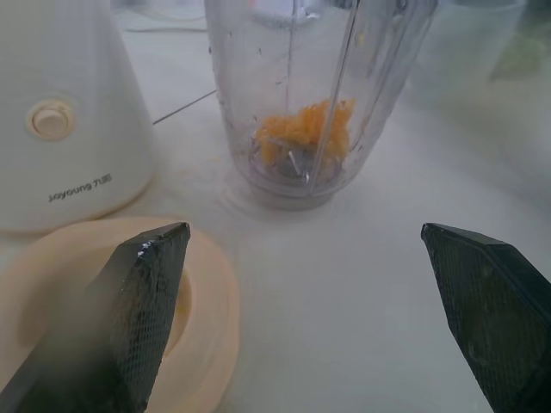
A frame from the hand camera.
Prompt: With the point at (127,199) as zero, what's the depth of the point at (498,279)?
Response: -16.9 centimetres

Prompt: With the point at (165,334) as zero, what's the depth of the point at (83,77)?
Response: 10.5 centimetres

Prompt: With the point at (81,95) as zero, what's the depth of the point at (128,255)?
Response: -11.8 centimetres

